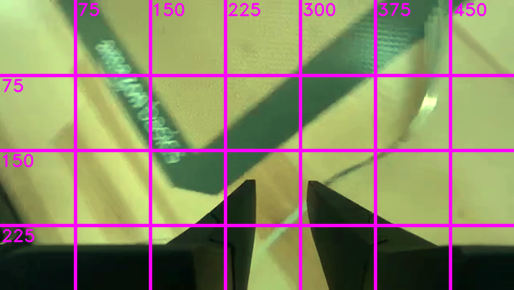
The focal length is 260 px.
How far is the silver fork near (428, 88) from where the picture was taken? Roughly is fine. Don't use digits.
One hundred thirteen millimetres

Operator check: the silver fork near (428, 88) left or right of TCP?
Right

